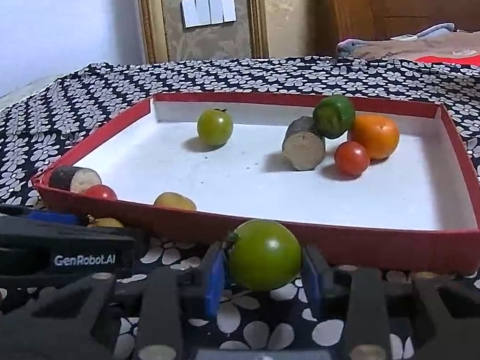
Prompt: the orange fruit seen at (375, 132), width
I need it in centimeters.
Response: 4.2 centimeters

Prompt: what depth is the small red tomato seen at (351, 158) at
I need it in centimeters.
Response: 26.7 centimeters

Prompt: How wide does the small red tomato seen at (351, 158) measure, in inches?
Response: 1.1 inches

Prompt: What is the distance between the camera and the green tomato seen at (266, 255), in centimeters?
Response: 13.3 centimeters

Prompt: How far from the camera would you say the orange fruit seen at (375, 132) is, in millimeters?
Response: 279 millimeters

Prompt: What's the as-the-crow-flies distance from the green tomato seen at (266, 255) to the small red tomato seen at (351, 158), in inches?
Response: 6.1 inches

